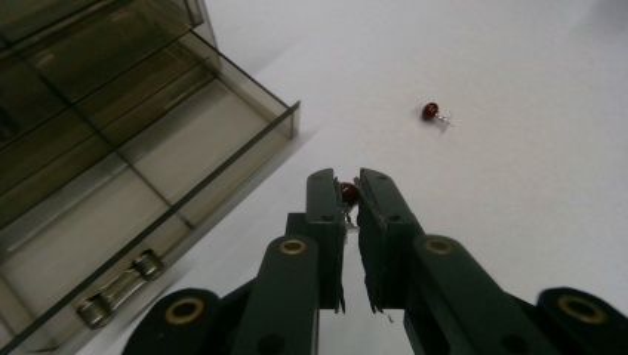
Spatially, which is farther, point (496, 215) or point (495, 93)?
point (495, 93)

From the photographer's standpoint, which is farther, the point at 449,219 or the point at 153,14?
the point at 449,219

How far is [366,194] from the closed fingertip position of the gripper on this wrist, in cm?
2.3

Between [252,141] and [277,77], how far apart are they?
76 mm

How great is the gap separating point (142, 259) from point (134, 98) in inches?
3.39

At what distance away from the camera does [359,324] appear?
0.147 metres

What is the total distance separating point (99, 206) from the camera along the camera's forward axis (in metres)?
0.164

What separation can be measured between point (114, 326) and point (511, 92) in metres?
0.263

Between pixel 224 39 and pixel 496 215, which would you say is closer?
pixel 496 215

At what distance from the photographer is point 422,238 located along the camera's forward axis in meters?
0.073

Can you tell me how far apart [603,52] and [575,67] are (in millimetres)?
31

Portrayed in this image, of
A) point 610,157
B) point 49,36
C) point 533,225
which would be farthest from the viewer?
point 610,157

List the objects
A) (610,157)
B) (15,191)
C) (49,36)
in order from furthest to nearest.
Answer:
(610,157)
(15,191)
(49,36)

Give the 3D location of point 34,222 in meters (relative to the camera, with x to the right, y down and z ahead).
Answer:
(-0.139, 0.022, 0.158)

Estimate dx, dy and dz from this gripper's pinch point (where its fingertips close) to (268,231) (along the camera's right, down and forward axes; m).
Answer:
(-0.033, 0.020, 0.050)

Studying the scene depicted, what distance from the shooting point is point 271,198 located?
17.2 cm

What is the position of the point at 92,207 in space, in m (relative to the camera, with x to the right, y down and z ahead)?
(-0.114, 0.015, 0.163)

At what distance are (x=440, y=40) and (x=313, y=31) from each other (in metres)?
0.093

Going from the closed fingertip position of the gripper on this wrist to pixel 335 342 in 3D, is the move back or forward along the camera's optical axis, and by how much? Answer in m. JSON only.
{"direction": "forward", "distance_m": 0.029}

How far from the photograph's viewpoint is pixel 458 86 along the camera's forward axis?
0.701 ft

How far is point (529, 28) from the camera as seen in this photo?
0.243 metres

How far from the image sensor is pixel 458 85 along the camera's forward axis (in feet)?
0.702

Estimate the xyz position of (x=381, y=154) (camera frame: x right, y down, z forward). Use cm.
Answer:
(3.9, -1.4, 18.7)

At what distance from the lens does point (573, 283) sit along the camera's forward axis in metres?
0.159

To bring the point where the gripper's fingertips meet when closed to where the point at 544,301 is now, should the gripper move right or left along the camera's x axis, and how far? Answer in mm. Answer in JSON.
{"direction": "right", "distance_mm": 32}

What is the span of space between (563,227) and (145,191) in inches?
8.83

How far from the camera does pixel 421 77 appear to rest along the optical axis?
0.707 feet
